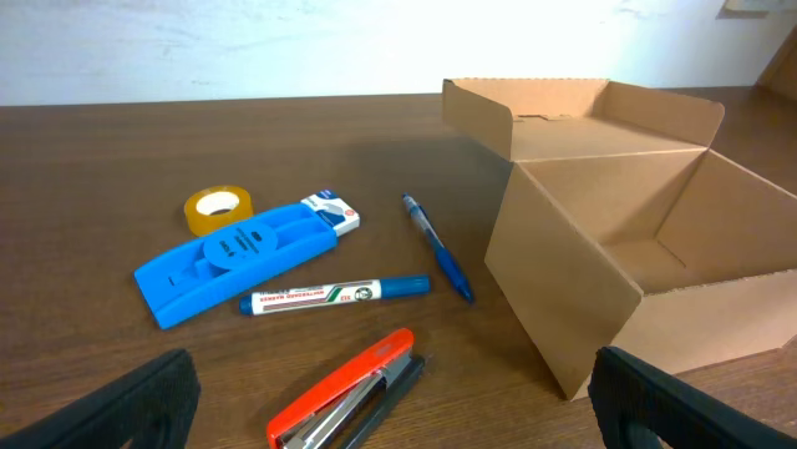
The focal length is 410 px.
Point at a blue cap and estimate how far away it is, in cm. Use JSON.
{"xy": [407, 286], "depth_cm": 31.1}
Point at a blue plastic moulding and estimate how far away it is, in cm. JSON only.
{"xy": [228, 261], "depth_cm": 29.4}
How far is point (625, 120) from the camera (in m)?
0.42
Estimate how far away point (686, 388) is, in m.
0.07
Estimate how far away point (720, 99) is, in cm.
76.6
